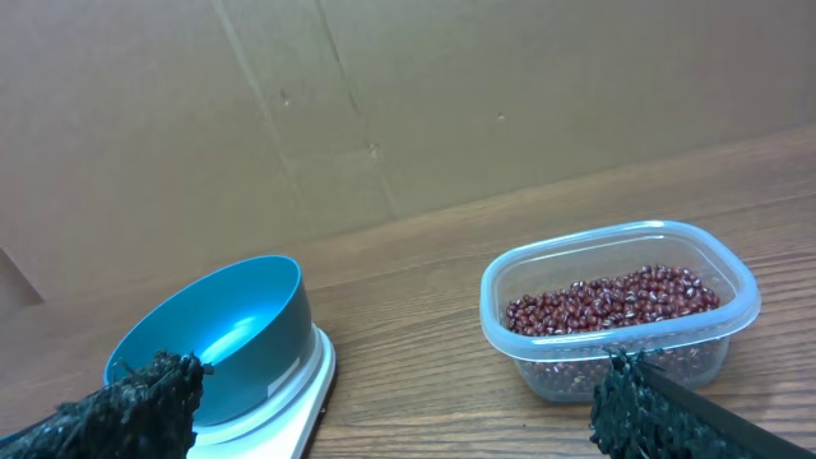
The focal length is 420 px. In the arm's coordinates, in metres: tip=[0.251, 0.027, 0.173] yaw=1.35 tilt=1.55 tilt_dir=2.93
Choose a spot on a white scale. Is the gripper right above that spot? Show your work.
White scale: at (268, 434)
Spot straight below the gripper: below the image
Gap right in the image ≈ -0.163 m
Gap up in the image ≈ 0.141 m
Image right, in the arm's axes = (cos(yaw), sin(yaw)) = (cos(1.35), sin(1.35)) = (0.219, 0.976)
Image up, in the arm's axes = (-sin(yaw), cos(yaw)) = (-0.976, 0.219)
Move = gap right · image right + gap up · image up = -0.163 · (0.219, 0.976) + 0.141 · (-0.976, 0.219) = (-0.173, -0.128) m
New position = tip + move = (0.251, 0.027) + (-0.173, -0.128) = (0.078, -0.101) m
Distance to move = √((-0.173)² + (-0.128)²) = 0.215 m
Lined up (within 0.02 m)? 0.215 ≥ 0.02, so no
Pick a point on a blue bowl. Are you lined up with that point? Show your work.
Blue bowl: at (236, 319)
Spot straight below the gripper: below the image
Gap right in the image ≈ -0.226 m
Gap up in the image ≈ 0.265 m
Image right, in the arm's axes = (cos(yaw), sin(yaw)) = (cos(1.35), sin(1.35)) = (0.219, 0.976)
Image up, in the arm's axes = (-sin(yaw), cos(yaw)) = (-0.976, 0.219)
Move = gap right · image right + gap up · image up = -0.226 · (0.219, 0.976) + 0.265 · (-0.976, 0.219) = (-0.308, -0.163) m
New position = tip + move = (0.251, 0.027) + (-0.308, -0.163) = (-0.057, -0.136) m
Distance to move = √((-0.308)² + (-0.163)²) = 0.348 m
Lined up (within 0.02 m)? 0.348 ≥ 0.02, so no
